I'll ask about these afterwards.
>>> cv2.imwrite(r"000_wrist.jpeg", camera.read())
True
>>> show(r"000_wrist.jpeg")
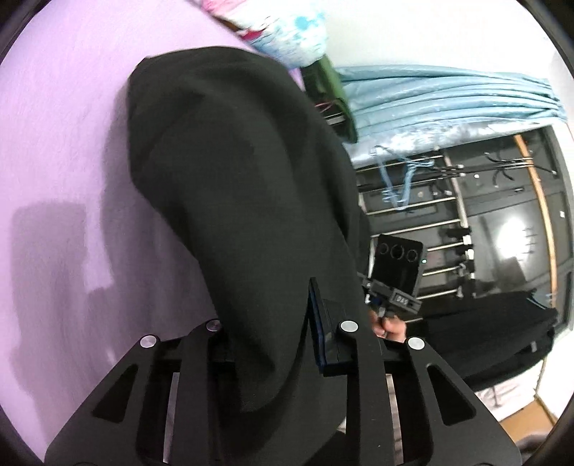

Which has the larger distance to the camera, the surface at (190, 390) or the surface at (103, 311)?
The surface at (103, 311).
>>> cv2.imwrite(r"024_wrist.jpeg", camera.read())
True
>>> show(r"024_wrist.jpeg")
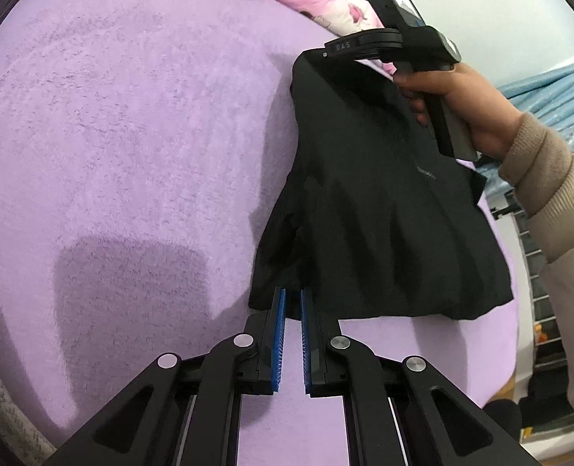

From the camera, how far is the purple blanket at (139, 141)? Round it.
13 centimeters.
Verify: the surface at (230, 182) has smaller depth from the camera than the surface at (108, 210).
Nope.
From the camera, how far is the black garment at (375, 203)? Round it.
18 centimeters.
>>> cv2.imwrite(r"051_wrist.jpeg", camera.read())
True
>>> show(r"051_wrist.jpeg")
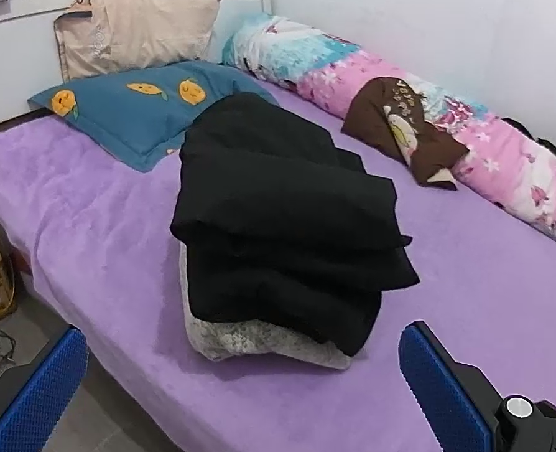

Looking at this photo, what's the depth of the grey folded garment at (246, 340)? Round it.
49 centimeters.
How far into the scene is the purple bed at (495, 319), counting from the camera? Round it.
73 centimeters.
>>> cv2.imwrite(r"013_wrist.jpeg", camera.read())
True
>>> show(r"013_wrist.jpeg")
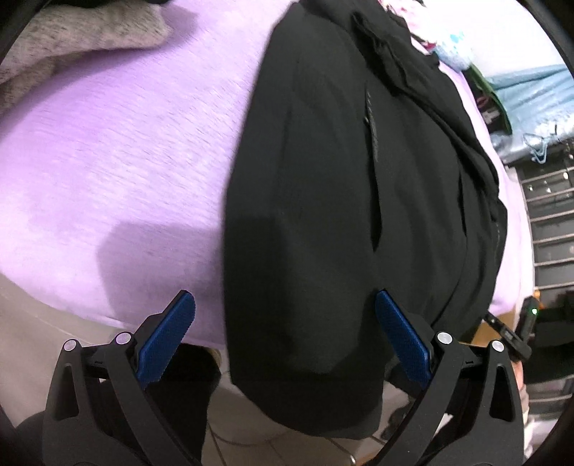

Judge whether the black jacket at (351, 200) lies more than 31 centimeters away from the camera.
Nope.
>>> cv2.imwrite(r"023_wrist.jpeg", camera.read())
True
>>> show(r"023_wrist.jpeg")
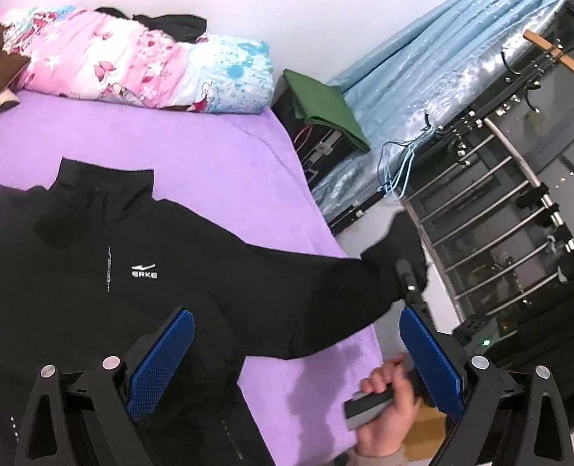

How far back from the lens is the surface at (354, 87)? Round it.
122 centimeters.
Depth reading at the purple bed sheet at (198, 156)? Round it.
68 centimeters.
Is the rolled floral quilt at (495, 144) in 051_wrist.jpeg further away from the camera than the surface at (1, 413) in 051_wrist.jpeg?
Yep.
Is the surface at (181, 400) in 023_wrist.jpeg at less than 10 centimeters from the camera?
Nope.
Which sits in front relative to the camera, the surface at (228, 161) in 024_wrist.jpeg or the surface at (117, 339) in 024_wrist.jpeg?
The surface at (117, 339) in 024_wrist.jpeg.
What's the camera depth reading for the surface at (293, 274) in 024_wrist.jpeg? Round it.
15 centimeters.
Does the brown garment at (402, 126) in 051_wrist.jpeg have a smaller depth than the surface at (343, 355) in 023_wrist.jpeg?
Nope.
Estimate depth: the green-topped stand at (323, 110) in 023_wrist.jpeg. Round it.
97 centimeters.
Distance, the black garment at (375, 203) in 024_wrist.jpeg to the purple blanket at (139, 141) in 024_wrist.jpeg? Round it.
18 centimeters.
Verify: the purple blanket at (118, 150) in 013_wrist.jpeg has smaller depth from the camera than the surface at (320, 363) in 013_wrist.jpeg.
Yep.
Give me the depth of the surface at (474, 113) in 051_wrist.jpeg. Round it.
129 centimeters.
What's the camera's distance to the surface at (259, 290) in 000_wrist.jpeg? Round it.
9 centimeters.
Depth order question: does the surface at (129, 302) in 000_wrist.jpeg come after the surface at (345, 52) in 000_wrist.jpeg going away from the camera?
Nope.
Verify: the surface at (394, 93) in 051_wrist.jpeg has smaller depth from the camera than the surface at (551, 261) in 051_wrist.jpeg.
Nope.
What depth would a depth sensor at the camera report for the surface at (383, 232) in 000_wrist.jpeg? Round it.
116 centimeters.
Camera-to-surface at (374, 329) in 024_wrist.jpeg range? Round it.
19 centimeters.
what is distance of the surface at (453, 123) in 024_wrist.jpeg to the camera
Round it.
18 centimeters.
